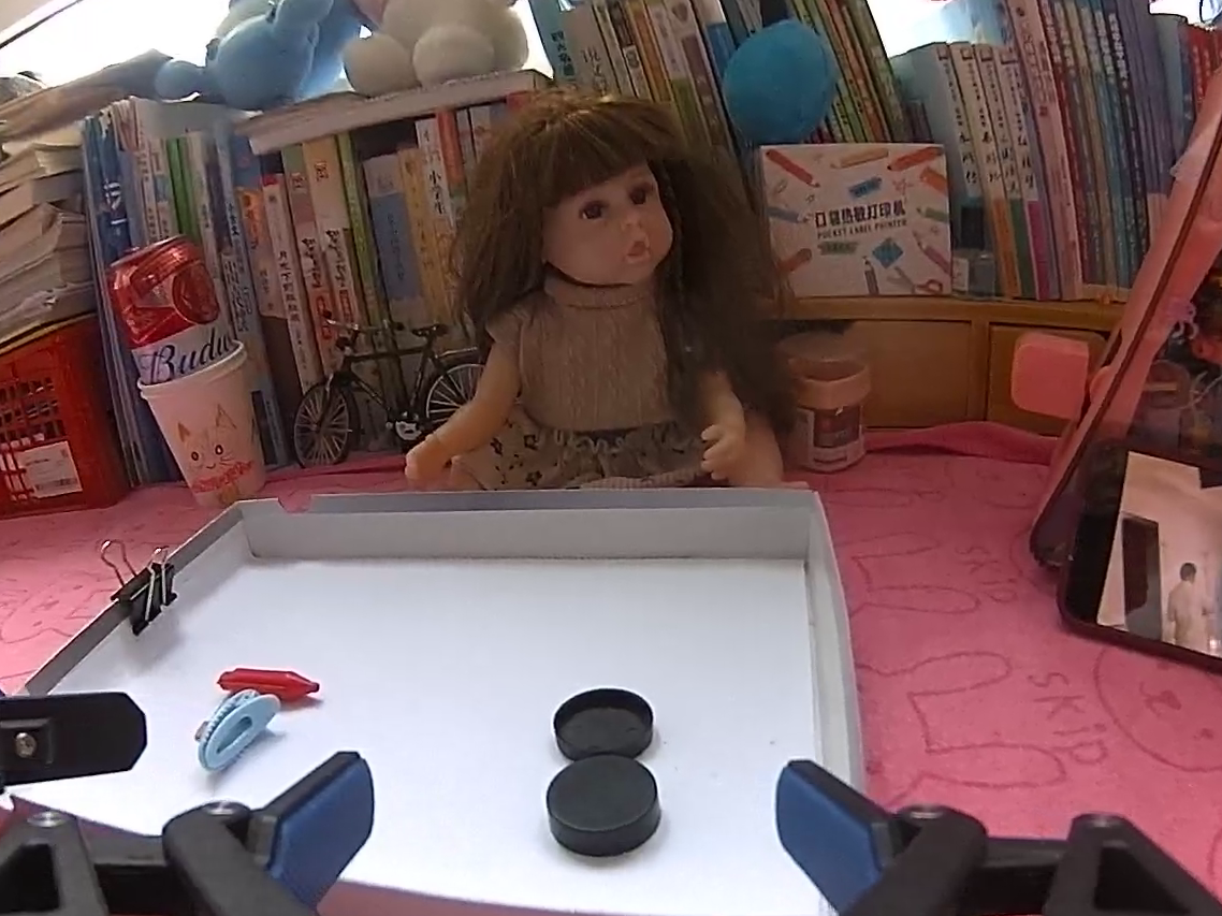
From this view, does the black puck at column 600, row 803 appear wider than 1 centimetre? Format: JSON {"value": true}
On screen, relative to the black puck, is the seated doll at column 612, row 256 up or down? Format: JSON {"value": "up"}
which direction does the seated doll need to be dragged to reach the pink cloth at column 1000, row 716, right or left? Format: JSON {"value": "right"}
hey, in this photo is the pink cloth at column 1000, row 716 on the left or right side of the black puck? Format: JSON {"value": "right"}
